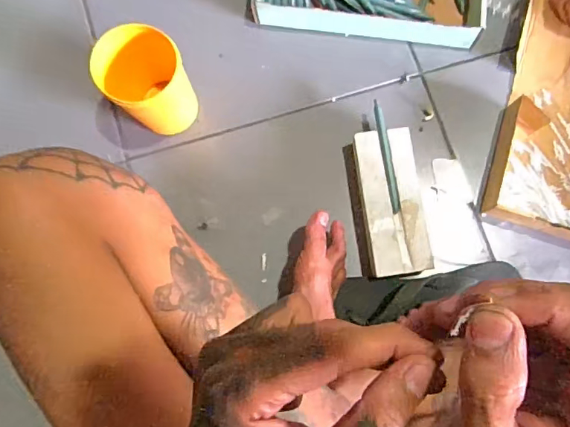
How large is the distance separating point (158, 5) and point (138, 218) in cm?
39.9

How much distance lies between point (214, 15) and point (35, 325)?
0.457m

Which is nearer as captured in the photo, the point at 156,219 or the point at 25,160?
the point at 25,160

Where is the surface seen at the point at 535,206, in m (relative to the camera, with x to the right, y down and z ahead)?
(0.333, -0.009, 0.576)

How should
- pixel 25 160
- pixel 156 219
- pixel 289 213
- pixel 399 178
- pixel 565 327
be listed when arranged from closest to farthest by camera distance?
1. pixel 565 327
2. pixel 25 160
3. pixel 156 219
4. pixel 399 178
5. pixel 289 213

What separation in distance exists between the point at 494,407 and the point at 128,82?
481mm

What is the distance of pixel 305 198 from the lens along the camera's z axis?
615 mm

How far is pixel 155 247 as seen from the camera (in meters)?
0.381

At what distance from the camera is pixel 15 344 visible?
36.9 centimetres

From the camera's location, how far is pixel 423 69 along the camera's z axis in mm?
617

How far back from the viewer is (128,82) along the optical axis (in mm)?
523

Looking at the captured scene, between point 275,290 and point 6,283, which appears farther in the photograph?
point 275,290

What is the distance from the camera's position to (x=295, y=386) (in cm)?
19.1

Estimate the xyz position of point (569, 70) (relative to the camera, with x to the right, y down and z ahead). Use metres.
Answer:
(0.396, -0.199, 0.591)

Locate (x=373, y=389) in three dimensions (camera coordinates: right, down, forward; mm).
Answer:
(38, 72, 190)

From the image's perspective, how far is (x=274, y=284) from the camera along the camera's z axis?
1.907 ft

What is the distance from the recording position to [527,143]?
0.584 metres

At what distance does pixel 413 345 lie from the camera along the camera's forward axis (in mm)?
192

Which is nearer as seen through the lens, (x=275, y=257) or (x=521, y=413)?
(x=521, y=413)

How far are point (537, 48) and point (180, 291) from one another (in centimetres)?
56.3

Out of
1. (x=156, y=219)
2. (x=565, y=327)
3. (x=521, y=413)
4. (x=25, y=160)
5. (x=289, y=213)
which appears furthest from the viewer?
(x=289, y=213)

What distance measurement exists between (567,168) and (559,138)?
46mm

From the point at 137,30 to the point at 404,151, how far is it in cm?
32.4
